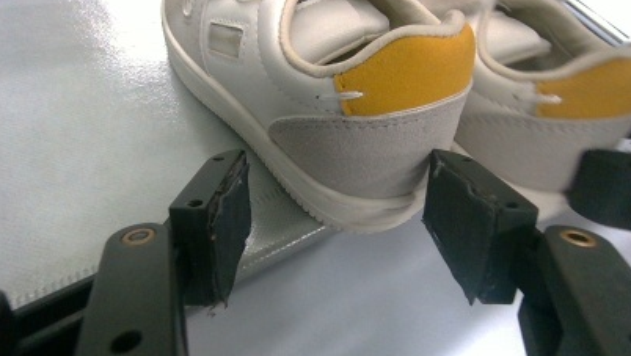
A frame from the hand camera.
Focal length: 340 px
Which one is more in the foreground, the point at (266, 195) or the point at (311, 72)?
point at (311, 72)
In this picture, how far from the camera is the point at (300, 58) (inches)? Digits only.
3.7
Range to the point at (214, 316) (inches)? Digits only.
4.1
What is the depth value of the point at (444, 185) (inches)? Digits only.
3.7
